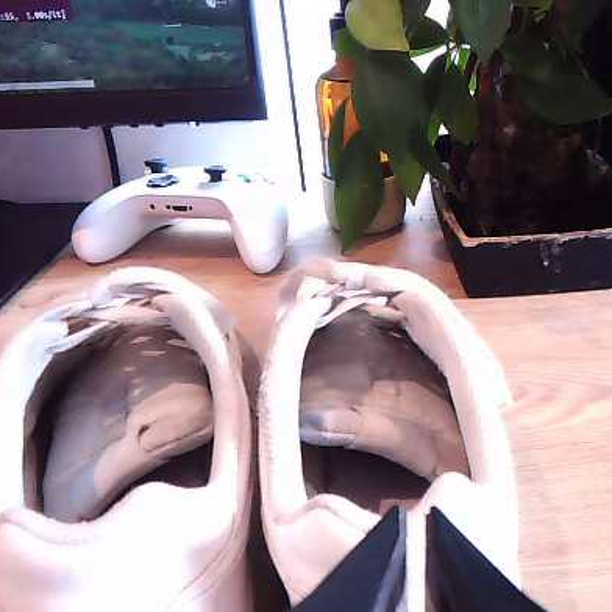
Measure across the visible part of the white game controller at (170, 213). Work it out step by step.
Real size ≈ 14.5 cm
Opposite edges: (84, 209), (285, 220)
Size in pixels = √((285 − 84)² + (220 − 209)²) = 201 px
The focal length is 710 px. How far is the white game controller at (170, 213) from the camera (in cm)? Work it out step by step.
Distance = focal length × real size ÷ size in pixels = 710 × 14.5 ÷ 201 = 51.2 cm
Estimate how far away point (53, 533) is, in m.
0.180
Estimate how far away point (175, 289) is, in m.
0.262
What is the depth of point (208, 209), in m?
0.494
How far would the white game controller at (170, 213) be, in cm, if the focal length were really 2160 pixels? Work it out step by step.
Distance = focal length × real size ÷ size in pixels = 2160 × 14.5 ÷ 201 = 155.8 cm
